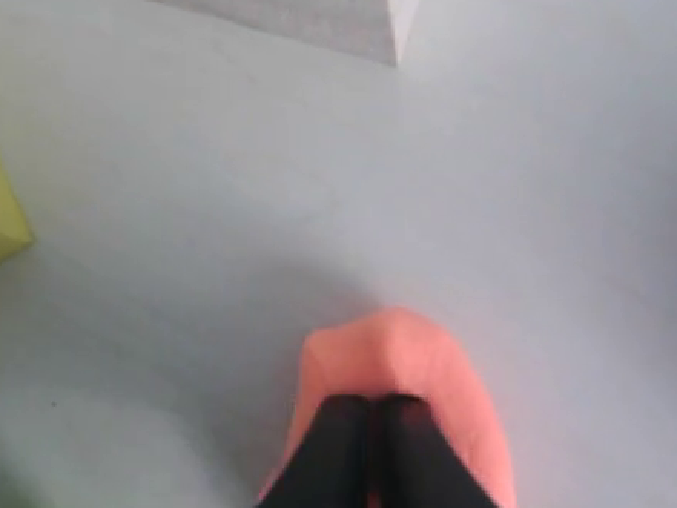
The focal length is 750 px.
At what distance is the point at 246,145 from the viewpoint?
14.6cm

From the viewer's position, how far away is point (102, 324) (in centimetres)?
14.6

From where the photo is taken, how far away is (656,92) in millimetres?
137

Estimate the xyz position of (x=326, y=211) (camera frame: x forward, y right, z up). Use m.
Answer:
(0.142, -0.002, 0.008)

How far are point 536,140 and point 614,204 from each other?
0.060ft

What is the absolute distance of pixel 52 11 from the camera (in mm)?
155

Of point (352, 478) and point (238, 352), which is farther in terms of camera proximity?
point (238, 352)

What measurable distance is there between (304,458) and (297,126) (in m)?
0.071

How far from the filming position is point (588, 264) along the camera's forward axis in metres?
0.135

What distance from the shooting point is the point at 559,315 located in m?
0.134

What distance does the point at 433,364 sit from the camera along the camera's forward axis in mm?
126

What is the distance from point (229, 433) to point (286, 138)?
5.6cm

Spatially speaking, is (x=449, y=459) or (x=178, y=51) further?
(x=178, y=51)

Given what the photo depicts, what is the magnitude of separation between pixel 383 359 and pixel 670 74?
0.245 feet

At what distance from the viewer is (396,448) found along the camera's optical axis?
0.320ft

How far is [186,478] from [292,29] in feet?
0.279

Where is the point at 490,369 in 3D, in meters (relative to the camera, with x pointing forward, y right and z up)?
(0.135, 0.027, -0.021)

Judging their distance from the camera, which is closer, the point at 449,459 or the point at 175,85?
the point at 449,459

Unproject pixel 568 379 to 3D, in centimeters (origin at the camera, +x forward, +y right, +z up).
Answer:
(13.3, 4.1, -2.2)

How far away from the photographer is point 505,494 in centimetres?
12.6
